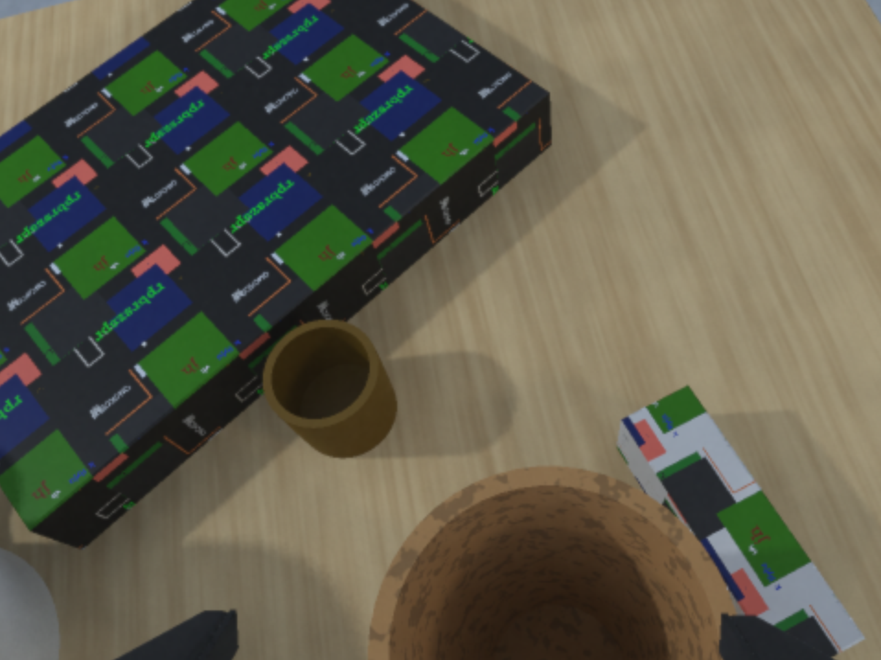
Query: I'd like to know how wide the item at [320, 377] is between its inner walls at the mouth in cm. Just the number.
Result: 3.6
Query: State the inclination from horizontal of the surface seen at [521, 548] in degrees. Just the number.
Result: 83
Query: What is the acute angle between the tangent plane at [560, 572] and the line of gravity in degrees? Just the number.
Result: 8
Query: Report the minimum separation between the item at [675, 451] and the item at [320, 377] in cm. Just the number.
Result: 8.5
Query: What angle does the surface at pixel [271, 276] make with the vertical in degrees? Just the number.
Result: 90
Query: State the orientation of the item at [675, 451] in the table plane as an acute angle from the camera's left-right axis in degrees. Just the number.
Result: 65
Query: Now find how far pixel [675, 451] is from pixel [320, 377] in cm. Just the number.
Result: 14.1
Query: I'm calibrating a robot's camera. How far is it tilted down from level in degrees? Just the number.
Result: 61
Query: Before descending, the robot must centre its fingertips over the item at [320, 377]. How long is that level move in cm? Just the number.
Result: 12.0
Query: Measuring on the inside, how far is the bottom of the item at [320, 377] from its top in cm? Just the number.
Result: 3.1
